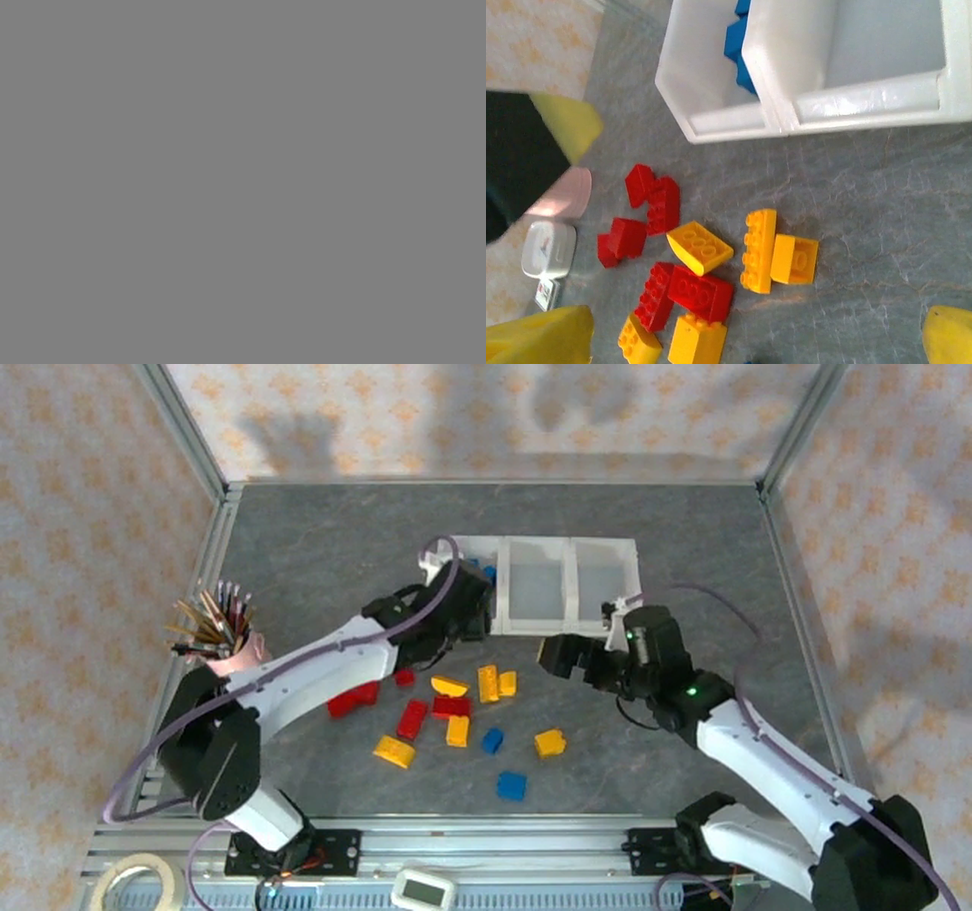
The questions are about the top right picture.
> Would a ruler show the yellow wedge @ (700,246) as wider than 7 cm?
No
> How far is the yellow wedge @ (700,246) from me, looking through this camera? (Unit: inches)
11.5
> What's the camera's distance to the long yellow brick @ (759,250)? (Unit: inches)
10.0
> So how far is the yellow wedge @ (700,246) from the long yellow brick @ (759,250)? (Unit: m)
0.064
